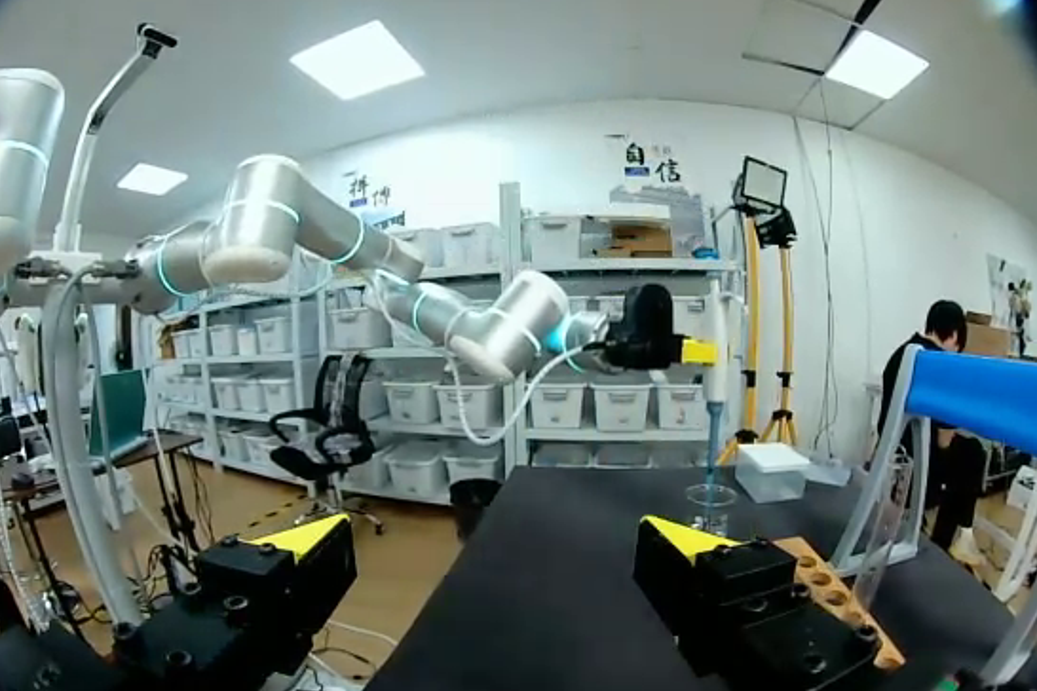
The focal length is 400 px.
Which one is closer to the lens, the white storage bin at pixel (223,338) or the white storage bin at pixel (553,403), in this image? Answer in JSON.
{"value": "white storage bin at pixel (553,403)"}
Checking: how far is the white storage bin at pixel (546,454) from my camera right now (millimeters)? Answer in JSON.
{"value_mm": 2247}
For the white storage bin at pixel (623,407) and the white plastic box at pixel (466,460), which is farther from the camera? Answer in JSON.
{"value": "white plastic box"}
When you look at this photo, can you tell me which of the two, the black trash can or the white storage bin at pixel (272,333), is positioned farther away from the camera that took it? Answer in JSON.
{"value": "white storage bin"}
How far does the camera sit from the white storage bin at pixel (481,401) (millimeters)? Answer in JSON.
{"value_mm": 1999}
